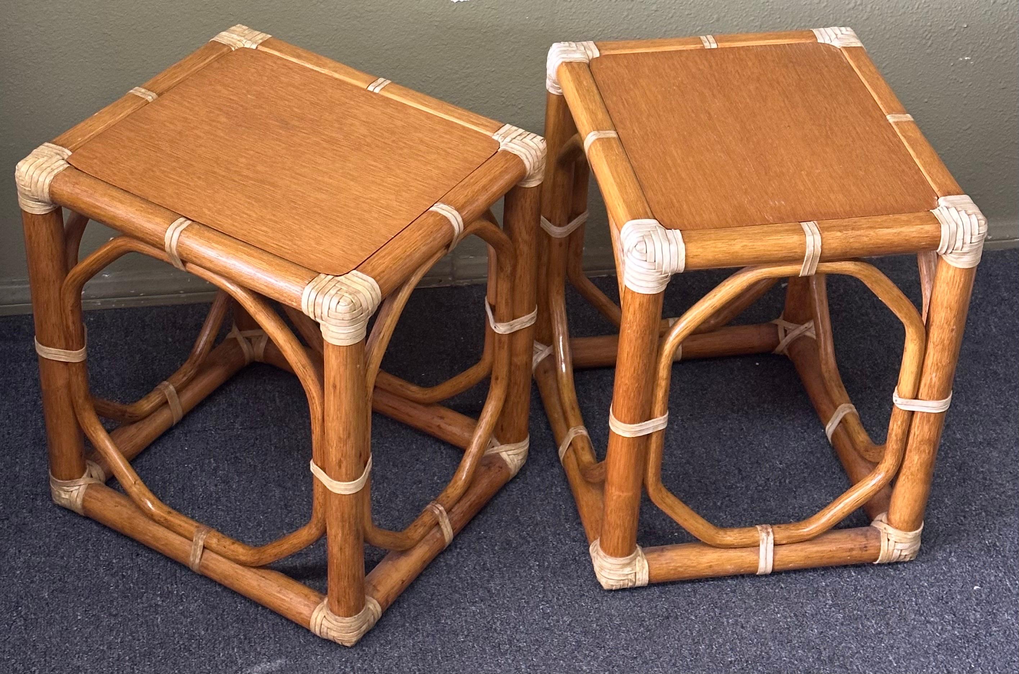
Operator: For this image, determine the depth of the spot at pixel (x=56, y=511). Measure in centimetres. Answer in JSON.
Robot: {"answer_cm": 212.8}
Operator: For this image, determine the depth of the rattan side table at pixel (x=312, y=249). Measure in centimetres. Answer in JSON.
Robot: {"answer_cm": 180.2}
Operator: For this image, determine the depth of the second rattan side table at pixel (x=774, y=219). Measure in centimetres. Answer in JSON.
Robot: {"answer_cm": 185.8}
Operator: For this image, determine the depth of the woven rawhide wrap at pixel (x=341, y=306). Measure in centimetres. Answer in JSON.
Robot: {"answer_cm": 173.8}
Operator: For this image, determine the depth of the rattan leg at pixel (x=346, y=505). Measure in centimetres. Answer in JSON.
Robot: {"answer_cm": 188.9}
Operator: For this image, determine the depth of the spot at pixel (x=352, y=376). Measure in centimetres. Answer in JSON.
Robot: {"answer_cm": 179.9}
